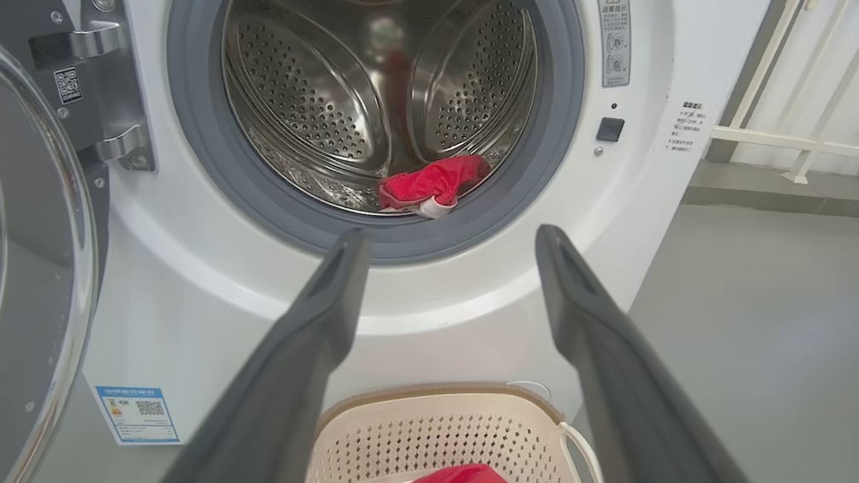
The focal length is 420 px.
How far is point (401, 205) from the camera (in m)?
0.478
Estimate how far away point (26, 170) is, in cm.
18.1
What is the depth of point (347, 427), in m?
0.470
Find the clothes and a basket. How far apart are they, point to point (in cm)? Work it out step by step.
Clothes: pixel (433, 182), depth ≈ 46.0 cm
Basket: pixel (433, 393), depth ≈ 50.1 cm
Offset in the image plane ≈ 25.2 cm
Depth offset = 50.1 - 46.0 = 4.1 cm
Distance = √(offset in the image plane² + depth offset²) = √(25.2² + 4.1²) = 25.5 cm
